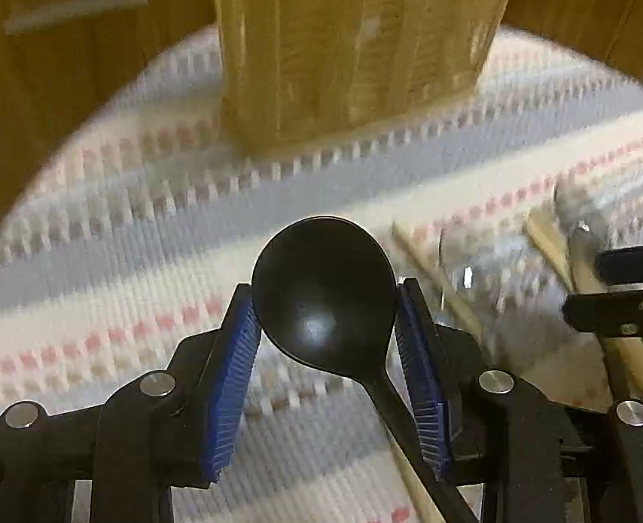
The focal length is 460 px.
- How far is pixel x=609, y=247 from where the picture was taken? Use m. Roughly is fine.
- 0.25 m
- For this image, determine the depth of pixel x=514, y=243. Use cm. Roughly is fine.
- 25 cm
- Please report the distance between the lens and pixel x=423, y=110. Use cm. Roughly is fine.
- 29 cm
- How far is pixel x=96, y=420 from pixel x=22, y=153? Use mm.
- 491 mm
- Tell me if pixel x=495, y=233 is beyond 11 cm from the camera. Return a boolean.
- True
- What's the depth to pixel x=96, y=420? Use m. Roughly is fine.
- 0.07 m
